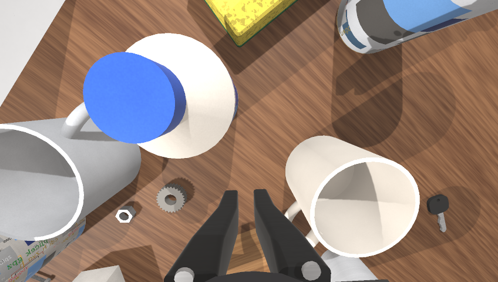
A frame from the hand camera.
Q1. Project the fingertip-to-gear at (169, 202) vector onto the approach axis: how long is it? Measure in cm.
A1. 9.1cm

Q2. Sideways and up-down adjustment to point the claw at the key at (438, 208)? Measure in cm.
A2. 23.4cm right; 6.4cm down

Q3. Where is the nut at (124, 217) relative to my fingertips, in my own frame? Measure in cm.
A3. 13.8cm left; 6.8cm down; 9.3cm forward

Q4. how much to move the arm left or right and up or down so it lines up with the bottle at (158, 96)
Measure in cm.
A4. 3.0cm left; 6.3cm up

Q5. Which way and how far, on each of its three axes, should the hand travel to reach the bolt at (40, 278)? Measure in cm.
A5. 24.8cm left; 14.9cm down; 9.4cm forward

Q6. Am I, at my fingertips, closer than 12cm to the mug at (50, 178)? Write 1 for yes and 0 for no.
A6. 0

